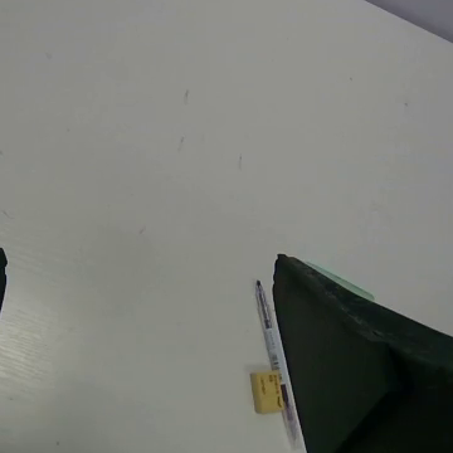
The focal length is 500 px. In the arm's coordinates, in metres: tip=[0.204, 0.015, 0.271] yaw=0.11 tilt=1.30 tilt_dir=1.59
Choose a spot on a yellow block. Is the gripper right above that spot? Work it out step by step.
Yellow block: pixel (266, 389)
Going straight down, the gripper lands at: (42, 357)
Gap right in the image ≈ 0.186 m
Gap up in the image ≈ -0.019 m
Image right, in the arm's axes = (cos(yaw), sin(yaw)) = (cos(0.11), sin(0.11)) = (0.994, 0.110)
Image up, in the arm's axes = (-sin(yaw), cos(yaw)) = (-0.110, 0.994)
Move = gap right × image right + gap up × image up = 0.186 × (0.994, 0.110) + (-0.019) × (-0.110, 0.994) = (0.187, 0.002) m
Target = tip + move = (0.204, 0.015) + (0.187, 0.002) = (0.391, 0.017) m
Length of the move = √(0.187² + 0.002²) = 0.187 m
Lined up (within 0.02 m)? 0.187 ≥ 0.02, so no
